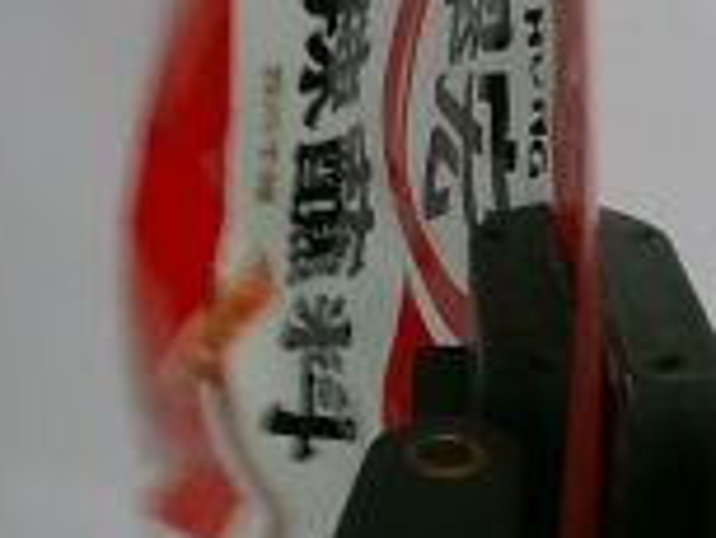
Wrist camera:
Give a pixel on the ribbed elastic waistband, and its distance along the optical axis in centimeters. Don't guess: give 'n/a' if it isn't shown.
n/a
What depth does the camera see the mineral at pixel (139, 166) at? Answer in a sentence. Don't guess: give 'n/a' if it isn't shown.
n/a
Find the packet. Give the pixel, then the depth in centimeters. Don't guess: give 'n/a' if it isn't shown.
(372, 63), 16.9 cm
